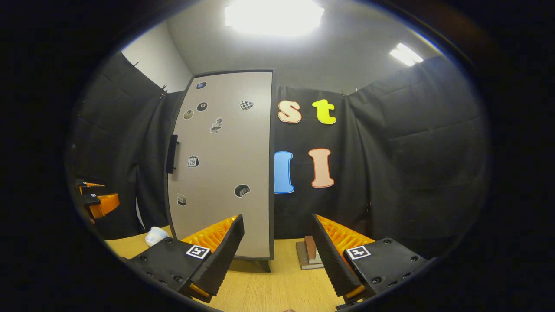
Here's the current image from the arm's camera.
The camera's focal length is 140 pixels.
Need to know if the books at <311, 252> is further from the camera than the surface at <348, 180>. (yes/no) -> no
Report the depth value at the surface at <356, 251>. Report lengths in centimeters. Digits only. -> 6.1
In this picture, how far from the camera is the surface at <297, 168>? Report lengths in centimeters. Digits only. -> 97.5
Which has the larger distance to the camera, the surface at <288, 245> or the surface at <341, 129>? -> surface at <341, 129>
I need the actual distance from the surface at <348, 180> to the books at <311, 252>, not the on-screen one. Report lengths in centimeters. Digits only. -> 56.7
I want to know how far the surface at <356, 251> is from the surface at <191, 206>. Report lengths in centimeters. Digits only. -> 46.9
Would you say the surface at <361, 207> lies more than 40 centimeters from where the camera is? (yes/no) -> yes
